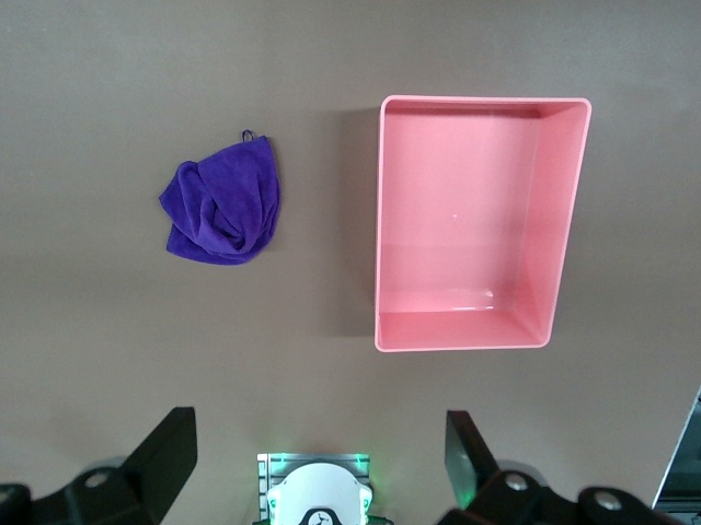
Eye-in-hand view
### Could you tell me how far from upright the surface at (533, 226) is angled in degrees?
7°

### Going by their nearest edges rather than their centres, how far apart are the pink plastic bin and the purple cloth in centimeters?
13.1 cm

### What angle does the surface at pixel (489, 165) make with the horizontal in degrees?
1°

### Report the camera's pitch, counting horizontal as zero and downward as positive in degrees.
70°

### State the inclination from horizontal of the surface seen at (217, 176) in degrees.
18°

